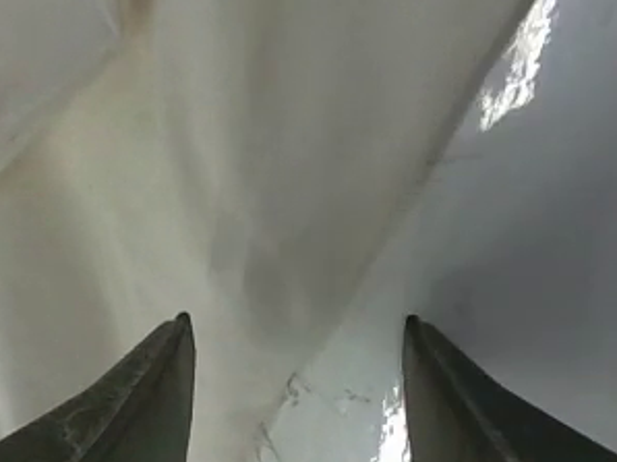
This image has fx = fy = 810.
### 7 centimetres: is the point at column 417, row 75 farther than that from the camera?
yes

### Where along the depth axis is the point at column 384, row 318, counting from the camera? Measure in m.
0.154 metres

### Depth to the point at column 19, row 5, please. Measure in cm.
16.9 centimetres

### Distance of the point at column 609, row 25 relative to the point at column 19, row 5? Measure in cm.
11.9 centimetres

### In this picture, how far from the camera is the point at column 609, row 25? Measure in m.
0.113 metres

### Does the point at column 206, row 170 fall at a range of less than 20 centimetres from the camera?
yes

